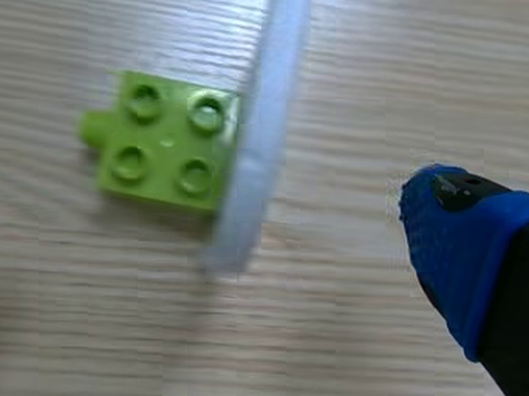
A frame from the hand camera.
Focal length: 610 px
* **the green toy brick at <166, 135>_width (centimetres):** 4
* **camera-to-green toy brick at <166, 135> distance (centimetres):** 16
